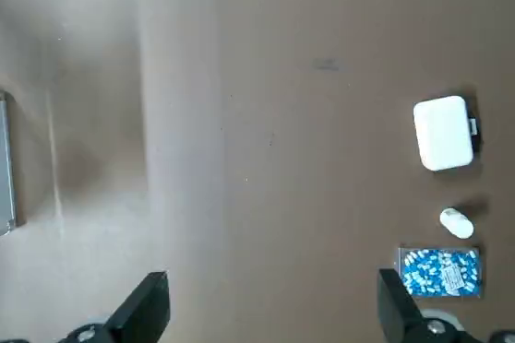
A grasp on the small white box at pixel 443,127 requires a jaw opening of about 7.9 centimeters.
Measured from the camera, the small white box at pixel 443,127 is 53.5 centimeters away.
